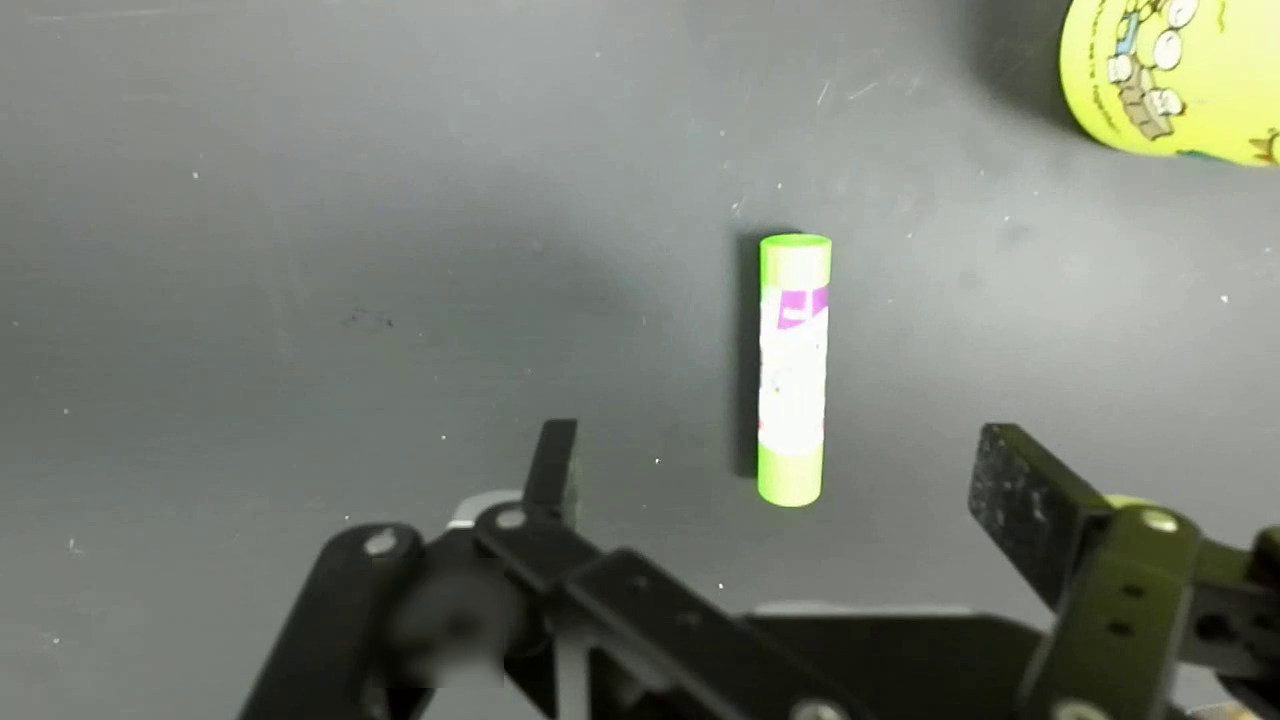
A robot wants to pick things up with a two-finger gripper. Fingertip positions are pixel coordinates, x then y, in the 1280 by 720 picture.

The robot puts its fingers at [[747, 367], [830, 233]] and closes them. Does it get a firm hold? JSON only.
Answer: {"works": false, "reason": "finger_hits_object"}

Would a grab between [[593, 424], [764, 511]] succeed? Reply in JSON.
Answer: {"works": false, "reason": "slips"}

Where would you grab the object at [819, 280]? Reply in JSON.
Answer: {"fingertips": [[728, 371], [840, 364]]}

